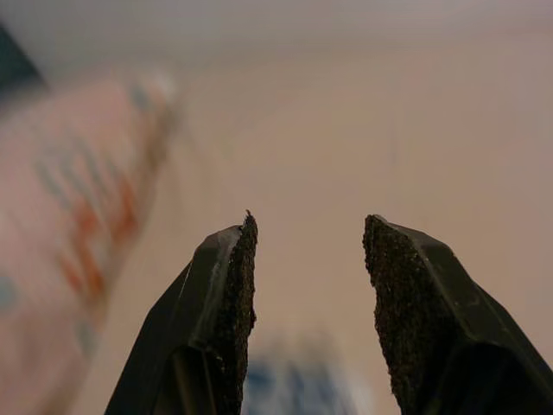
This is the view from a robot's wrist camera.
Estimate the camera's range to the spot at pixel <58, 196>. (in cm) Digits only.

41.5

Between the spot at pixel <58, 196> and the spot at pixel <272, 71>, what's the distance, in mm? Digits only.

530

